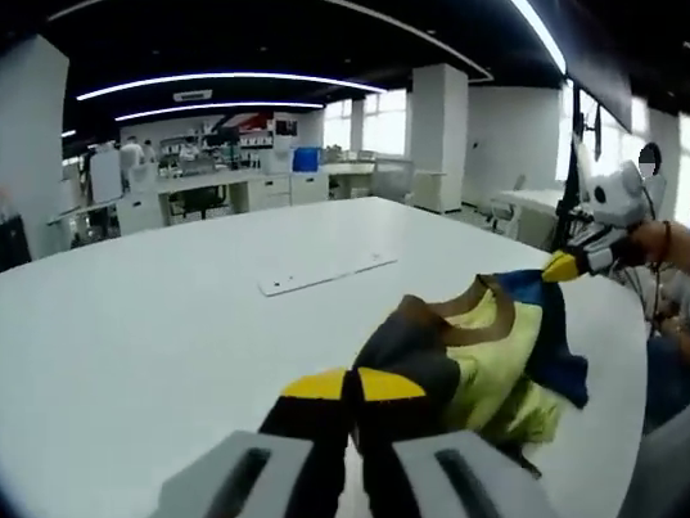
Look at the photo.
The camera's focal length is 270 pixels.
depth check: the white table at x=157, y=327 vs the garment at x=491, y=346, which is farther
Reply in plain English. Farther: the white table
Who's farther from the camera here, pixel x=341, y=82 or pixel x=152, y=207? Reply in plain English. It's pixel x=341, y=82.
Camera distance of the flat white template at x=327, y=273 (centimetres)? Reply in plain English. About 53 cm from the camera.
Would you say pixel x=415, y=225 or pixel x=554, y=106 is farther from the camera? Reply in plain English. Pixel x=554, y=106 is farther.
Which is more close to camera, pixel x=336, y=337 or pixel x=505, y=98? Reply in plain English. Pixel x=336, y=337 is closer.
